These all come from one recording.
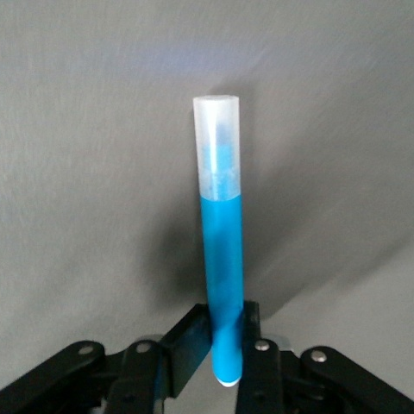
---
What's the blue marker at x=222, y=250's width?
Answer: Approximately 0.6 inches
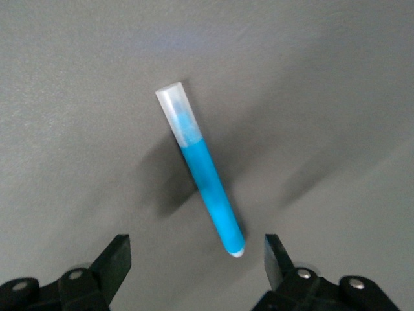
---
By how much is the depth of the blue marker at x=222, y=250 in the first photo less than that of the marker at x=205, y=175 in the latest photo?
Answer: 1.3 inches
